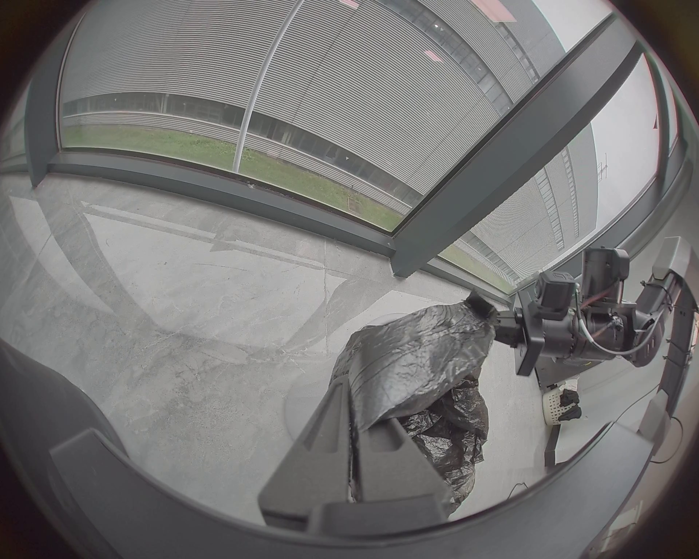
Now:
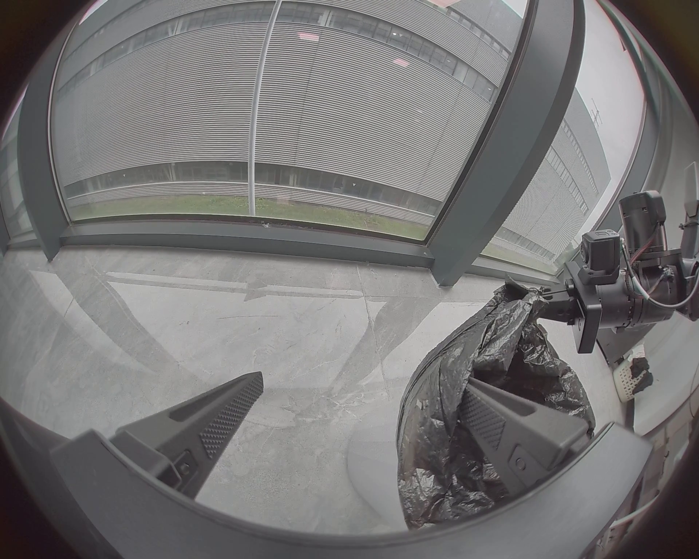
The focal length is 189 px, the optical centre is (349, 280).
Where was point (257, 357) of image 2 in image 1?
[223, 303]
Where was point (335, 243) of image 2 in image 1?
[310, 216]
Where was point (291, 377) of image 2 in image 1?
[249, 324]
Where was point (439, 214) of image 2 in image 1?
[413, 211]
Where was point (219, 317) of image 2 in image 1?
[195, 263]
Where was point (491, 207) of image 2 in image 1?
[452, 221]
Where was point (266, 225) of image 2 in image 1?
[251, 185]
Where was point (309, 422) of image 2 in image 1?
[259, 363]
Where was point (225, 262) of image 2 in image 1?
[207, 213]
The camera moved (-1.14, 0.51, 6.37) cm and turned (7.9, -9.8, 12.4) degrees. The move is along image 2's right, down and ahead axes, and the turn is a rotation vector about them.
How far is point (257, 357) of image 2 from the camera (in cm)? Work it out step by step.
Match in image 1: (223, 303)
Lens distortion: too large to triangulate
Depth by eye ≈ 29.2 cm
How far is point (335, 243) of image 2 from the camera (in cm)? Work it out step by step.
Match in image 1: (310, 216)
Lens distortion: small
Without the rotation = (310, 216) rotated by (-7.9, 9.8, -12.4) degrees = (334, 251)
Parallax in y = 251 − 243 = 8 px, too small to triangulate
Depth by eye ≈ 49.1 cm
